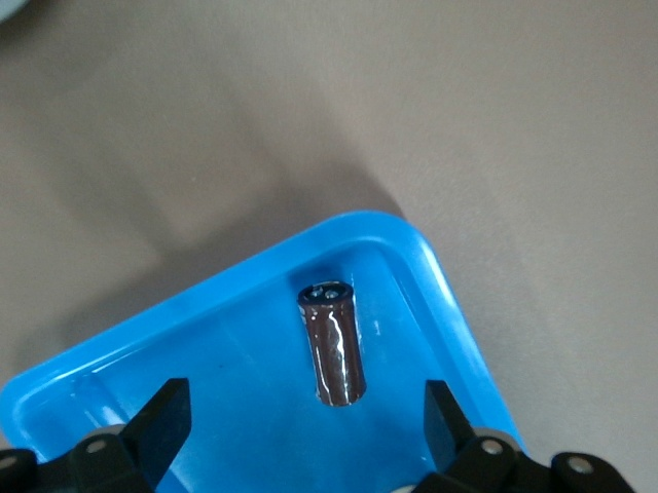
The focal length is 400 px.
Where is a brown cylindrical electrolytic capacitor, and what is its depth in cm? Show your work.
Pixel: (325, 303)
Opposite edges: (323, 283), (340, 405)
Size in the image = √((340 - 323)² + (405 - 283)²) = 123 px
True size ≈ 6.6 cm
Distance from the camera = focal length × true size / size in the image = 400 × 6.6 / 123 = 21.5 cm
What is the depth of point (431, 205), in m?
0.207
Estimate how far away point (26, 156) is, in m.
0.206
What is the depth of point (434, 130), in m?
0.195
